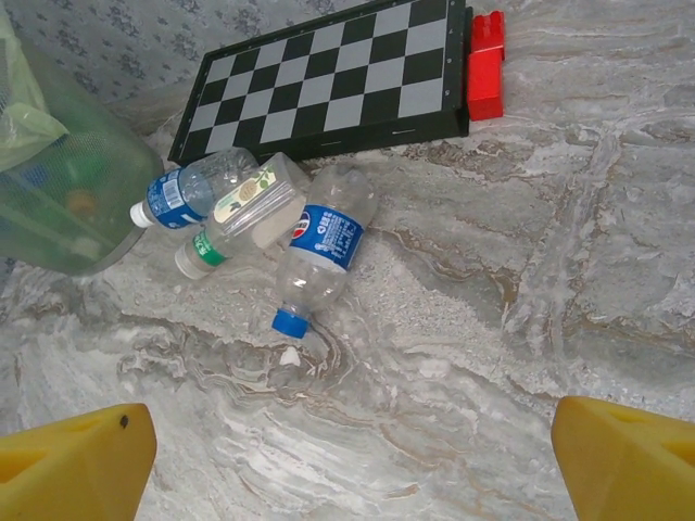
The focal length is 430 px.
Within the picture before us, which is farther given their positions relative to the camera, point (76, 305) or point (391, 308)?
point (76, 305)

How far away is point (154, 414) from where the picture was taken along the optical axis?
42.7 centimetres

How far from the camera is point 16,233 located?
46.1cm

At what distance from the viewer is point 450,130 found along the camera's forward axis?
405 mm

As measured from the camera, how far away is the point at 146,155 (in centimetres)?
55.8

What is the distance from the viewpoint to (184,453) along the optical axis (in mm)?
395

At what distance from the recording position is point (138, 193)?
1.746 feet

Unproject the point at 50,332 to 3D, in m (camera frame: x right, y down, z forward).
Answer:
(-0.390, 0.094, 0.549)

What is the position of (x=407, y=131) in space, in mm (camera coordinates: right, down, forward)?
(57, -126, 414)

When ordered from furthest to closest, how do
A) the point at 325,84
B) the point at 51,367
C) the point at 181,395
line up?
the point at 51,367, the point at 325,84, the point at 181,395

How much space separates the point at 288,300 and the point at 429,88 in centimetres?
23.7

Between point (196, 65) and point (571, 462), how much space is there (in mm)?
738

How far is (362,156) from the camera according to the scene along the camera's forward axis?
1.482 ft

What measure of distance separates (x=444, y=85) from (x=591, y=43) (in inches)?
5.68

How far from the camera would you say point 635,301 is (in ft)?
0.972

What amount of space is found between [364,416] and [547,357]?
0.147m

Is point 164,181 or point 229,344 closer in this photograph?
point 229,344

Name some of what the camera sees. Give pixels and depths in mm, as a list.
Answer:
- blue label [167,200]: 464 mm
- small white scrap [289,355]: 391 mm
- pale green bin [66,183]: 452 mm
- black-and-white checkerboard [336,76]: 459 mm
- red block [485,65]: 395 mm
